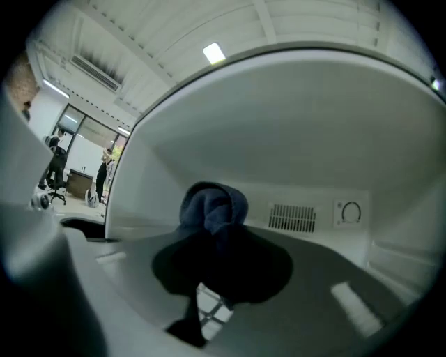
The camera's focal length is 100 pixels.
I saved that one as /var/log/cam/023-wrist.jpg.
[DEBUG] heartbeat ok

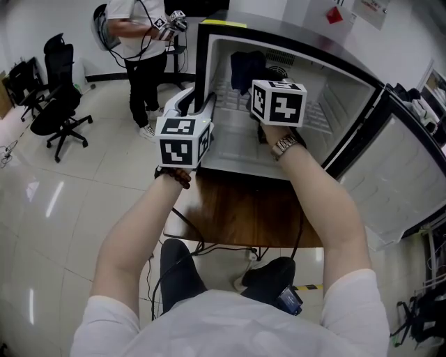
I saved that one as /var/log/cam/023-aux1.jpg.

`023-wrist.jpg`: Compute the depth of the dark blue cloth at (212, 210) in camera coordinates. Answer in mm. 81 mm
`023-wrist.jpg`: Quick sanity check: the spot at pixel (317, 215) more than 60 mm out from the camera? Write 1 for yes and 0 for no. 1
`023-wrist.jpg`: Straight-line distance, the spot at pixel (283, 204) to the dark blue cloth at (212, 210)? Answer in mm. 163 mm
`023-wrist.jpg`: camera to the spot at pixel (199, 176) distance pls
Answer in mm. 197 mm
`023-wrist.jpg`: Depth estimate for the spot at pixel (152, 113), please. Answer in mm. 74 mm
